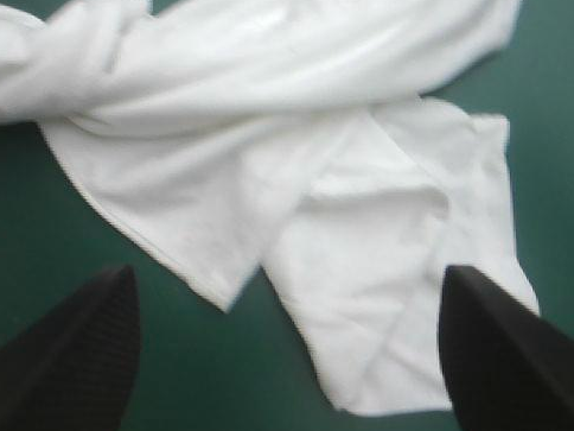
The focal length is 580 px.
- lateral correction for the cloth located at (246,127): left
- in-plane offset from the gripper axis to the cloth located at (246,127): left: 2.4 cm, then down: 3.9 cm
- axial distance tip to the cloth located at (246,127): 23.4 cm
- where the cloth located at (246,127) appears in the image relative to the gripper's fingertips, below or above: above
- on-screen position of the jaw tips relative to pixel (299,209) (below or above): below
